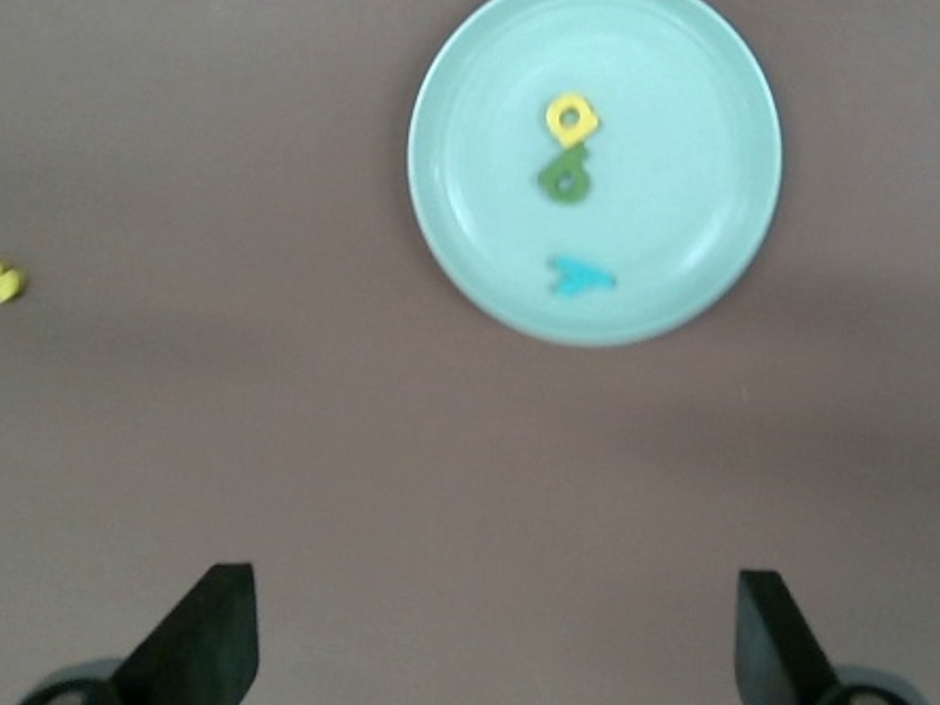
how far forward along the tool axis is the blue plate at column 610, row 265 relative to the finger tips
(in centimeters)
31.1
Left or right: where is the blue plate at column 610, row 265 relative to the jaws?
right
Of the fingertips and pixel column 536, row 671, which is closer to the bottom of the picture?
pixel column 536, row 671
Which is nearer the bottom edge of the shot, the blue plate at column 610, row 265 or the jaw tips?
the jaw tips
